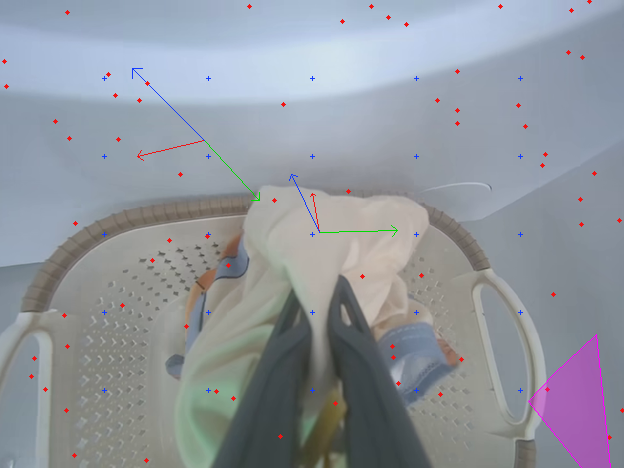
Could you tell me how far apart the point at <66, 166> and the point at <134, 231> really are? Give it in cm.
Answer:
Approx. 5.5 cm
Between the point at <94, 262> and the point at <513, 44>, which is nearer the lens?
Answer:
The point at <513, 44>
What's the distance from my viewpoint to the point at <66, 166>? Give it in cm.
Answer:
Approx. 18.5 cm
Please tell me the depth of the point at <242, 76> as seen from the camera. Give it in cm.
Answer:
Approx. 15.2 cm
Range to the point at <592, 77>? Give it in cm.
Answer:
Approx. 15.7 cm
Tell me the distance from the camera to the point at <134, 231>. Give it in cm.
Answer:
Approx. 22.2 cm
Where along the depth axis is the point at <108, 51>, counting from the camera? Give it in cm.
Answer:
Approx. 13.7 cm
